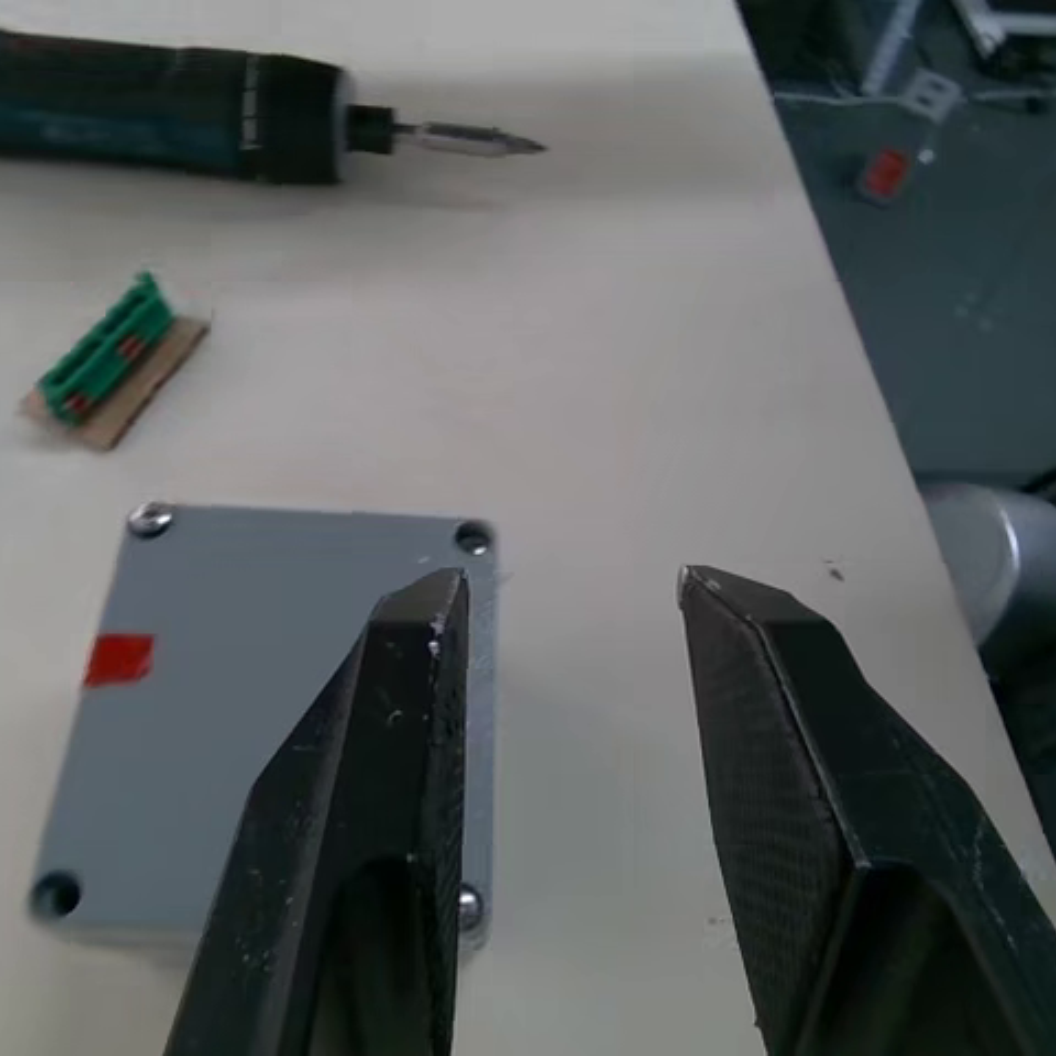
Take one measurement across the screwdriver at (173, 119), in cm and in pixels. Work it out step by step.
Real span ≈ 3.5 cm
Edges: (169, 165), (180, 49)
Span in the image = √((180 − 169)² + (165 − 49)²) = 117 px
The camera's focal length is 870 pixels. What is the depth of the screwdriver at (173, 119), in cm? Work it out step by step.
Depth = focal length × real span / span in the image = 870 × 3.5 / 117 = 26.0 cm
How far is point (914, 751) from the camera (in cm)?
6.5
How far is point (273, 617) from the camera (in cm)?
15.4
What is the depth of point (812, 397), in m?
0.27
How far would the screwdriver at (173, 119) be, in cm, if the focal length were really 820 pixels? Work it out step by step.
Depth = focal length × real span / span in the image = 820 × 3.5 / 117 = 24.5 cm
